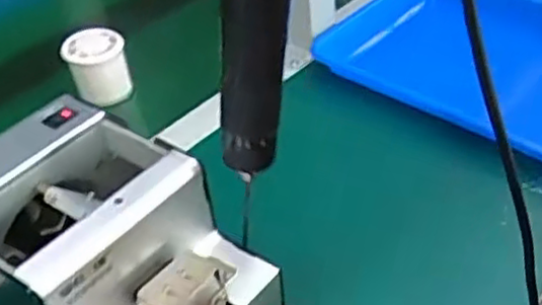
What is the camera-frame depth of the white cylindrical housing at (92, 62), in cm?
70.6
